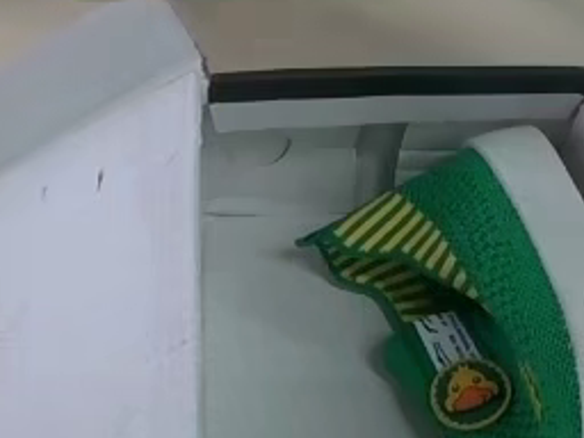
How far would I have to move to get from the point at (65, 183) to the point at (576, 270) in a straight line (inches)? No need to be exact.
Approximately 6 in.

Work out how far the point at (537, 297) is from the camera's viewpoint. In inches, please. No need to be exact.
Approximately 9 in.

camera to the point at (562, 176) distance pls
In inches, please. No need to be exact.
Approximately 10 in.

